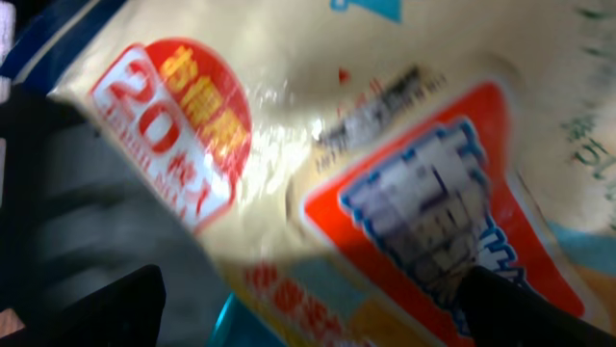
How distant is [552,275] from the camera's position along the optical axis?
0.09m

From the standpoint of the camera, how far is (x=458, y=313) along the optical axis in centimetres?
9.0

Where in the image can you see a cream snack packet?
[318, 145]

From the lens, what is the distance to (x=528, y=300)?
0.230 ft

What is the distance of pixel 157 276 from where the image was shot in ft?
0.31

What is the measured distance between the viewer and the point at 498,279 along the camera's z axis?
3.18 inches

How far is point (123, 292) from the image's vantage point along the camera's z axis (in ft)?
0.26

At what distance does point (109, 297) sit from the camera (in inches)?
2.92
